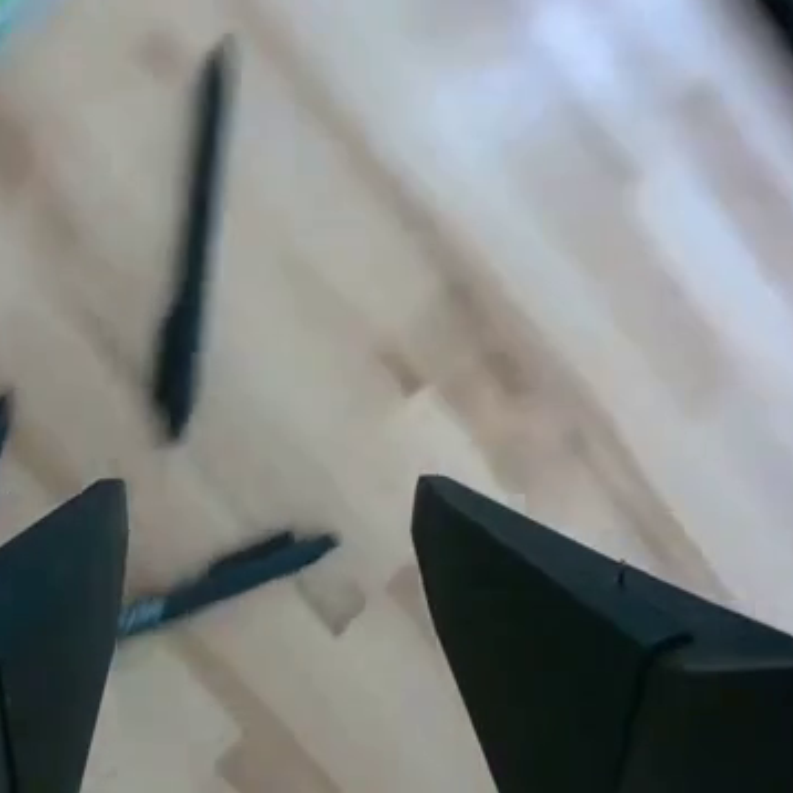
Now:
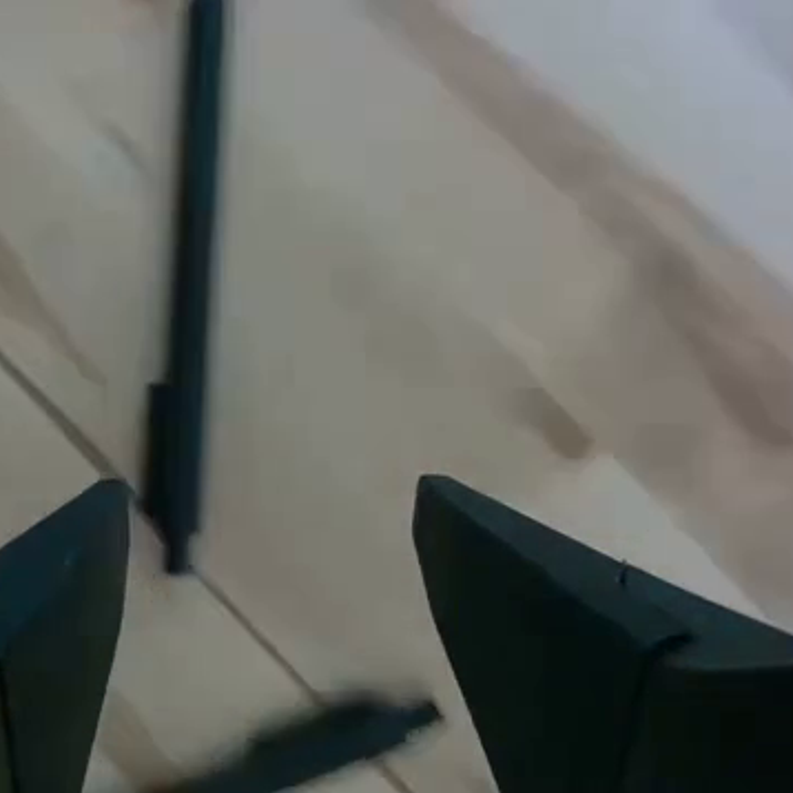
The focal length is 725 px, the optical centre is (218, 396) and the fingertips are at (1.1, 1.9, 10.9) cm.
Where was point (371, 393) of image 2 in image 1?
[297, 338]
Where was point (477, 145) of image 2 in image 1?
[360, 197]
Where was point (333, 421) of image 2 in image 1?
[275, 353]
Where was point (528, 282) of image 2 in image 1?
[386, 283]
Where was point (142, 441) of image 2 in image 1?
[158, 347]
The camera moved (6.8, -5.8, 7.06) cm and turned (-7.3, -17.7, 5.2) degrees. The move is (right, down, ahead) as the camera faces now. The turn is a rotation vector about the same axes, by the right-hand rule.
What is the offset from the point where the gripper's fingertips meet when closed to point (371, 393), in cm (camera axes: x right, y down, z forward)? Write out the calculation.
In image 1: (297, 338)
Lens distortion: small
Corrected for the turn = (297, 338) rotated by (7.3, 17.7, -5.2) degrees = (533, 215)
Disparity in y = 215 - 393 = -178 px
Pixels from centre = 215 - 396 = -181 px
Depth = (focal length * move down - pixels from centre * move ahead) / disparity = (725 * (-5.8) - (-181) * 7.06) / (-178) = (-4205 - (-1277.86)) / (-178) = -2927.14 / (-178) = 16.4 cm
Right of the camera = (x - centre x) * depth / focal length = (371 - 218) * 16.4 / 725 = 3.5 cm
Down from the camera = (y - centre y) * depth / focal length = (393 - 396) * 16.4 / 725 = -0.1 cm
From the fingertips = (right, down, depth) - fingertips = (3.5, -0.1, 16.4) - (1.1, 1.9, 10.9) = (2.4, -2.0, 5.5) cm
Is that point where the fingertips would close? no
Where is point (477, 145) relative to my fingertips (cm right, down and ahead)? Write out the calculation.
In image 1: (360, 197)
Lens distortion: small
Corrected for the turn = (360, 197) rotated by (7.3, 17.7, -5.2) degrees = (603, 36)
Disparity in x = 603 - 477 = 126 px
Pixels from centre = 603 - 218 = 385 px
Depth = (focal length * move right - pixels from centre * move ahead) / disparity = (725 * 6.8 - 385 * 7.06) / 126 = (4930 - 2718.1) / 126 = 2211.9 / 126 = 17.6 cm
Right of the camera = (x - centre x) * depth / focal length = (477 - 218) * 17.6 / 725 = 6.3 cm
Down from the camera = (y - centre y) * depth / focal length = (145 - 396) * 17.6 / 725 = -6.1 cm
From the fingertips = (right, down, depth) - fingertips = (6.3, -6.1, 17.6) - (1.1, 1.9, 10.9) = (5.2, -8.0, 6.7) cm
Is that point where the fingertips would close? no
